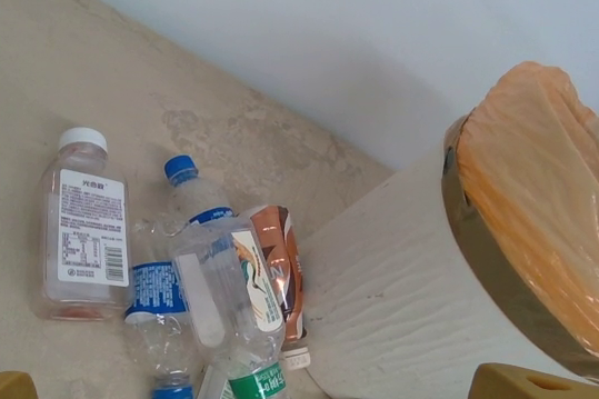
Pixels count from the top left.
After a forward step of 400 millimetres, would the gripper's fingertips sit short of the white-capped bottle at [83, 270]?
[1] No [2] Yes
1

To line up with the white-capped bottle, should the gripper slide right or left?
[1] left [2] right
1

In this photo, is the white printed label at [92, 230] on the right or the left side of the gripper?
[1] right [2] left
2

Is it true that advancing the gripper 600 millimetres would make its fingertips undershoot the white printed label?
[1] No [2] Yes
1

